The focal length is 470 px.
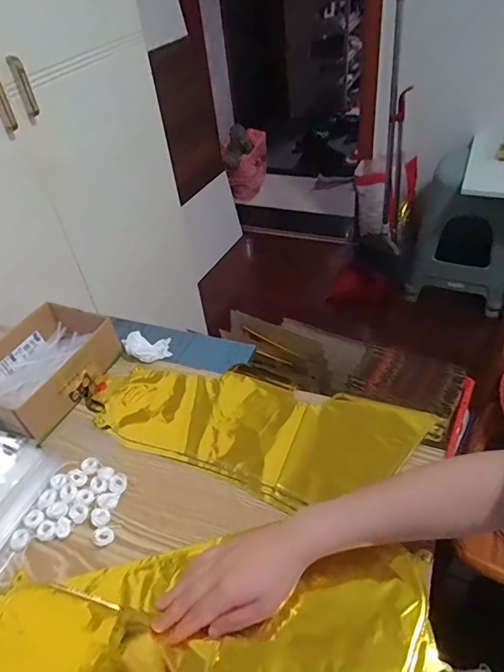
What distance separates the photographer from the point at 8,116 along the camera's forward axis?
86.0 centimetres

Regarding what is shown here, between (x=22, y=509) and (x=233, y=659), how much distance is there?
0.28 m

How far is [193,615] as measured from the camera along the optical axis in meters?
0.42

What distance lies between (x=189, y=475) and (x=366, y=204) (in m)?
1.82

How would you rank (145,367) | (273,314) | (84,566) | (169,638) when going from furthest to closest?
1. (273,314)
2. (145,367)
3. (84,566)
4. (169,638)

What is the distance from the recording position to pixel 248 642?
1.373 feet

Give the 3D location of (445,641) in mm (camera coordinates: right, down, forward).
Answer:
(358, 566, 874)

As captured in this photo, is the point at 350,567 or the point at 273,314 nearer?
the point at 350,567

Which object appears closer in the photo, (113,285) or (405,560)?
(405,560)

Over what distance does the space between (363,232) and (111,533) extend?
6.499ft

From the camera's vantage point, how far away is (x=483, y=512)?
410 mm

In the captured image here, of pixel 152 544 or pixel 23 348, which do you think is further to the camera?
pixel 23 348

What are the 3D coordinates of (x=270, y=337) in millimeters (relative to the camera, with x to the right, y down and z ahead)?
(35, 3, 873)

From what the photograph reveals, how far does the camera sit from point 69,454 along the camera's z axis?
23.07 inches

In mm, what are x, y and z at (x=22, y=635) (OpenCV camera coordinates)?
(-213, 278, 438)

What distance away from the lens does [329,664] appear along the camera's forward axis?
1.318ft

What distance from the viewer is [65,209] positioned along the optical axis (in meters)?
1.40

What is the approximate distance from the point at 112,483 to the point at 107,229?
3.679ft

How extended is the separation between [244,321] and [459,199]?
1249 millimetres

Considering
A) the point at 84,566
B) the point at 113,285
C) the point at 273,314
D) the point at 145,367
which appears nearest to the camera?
the point at 84,566

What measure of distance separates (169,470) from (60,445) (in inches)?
5.94

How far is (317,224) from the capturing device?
2.72 m

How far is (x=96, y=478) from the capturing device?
1.798 ft
